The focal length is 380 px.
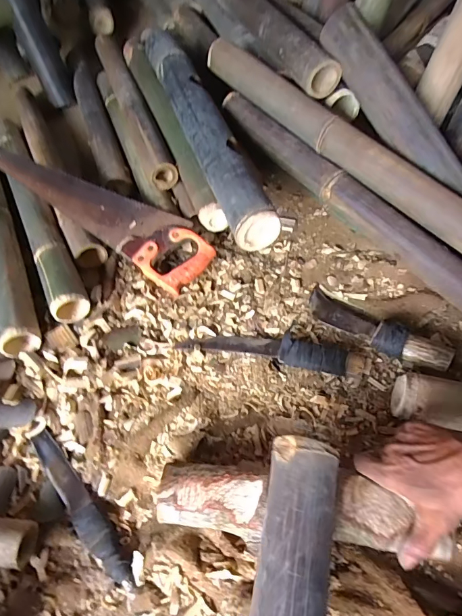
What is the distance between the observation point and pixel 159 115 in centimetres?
84.5

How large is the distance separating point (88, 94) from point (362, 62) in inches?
27.70

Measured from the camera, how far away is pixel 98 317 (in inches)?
25.92

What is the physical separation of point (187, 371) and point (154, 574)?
0.886 feet

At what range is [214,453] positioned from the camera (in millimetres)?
535

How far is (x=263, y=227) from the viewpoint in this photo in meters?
0.586

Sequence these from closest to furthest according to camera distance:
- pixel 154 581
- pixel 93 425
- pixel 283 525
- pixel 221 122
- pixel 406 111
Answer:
pixel 283 525 → pixel 154 581 → pixel 93 425 → pixel 406 111 → pixel 221 122

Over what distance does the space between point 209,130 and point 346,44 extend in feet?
0.898

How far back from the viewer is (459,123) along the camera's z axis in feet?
2.502

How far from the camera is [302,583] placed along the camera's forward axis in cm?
33.8

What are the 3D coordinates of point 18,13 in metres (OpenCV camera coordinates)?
(-0.506, -0.697, 0.923)

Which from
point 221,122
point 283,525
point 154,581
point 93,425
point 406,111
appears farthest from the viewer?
point 221,122

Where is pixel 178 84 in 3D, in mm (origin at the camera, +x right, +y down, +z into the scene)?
(-102, -431, 753)

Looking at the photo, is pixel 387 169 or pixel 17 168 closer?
pixel 387 169

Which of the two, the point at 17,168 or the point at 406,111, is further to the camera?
the point at 17,168

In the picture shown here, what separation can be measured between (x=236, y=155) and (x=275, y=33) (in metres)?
0.308

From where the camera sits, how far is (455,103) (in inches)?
31.50

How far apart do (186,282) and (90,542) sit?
1.357 feet

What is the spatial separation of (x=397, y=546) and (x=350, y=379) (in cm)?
23.0

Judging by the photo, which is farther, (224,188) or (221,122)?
(221,122)

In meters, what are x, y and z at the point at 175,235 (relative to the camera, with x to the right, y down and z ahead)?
(-0.100, -0.130, 0.693)

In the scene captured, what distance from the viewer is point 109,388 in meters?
0.590

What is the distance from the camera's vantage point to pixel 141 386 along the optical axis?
0.594 metres
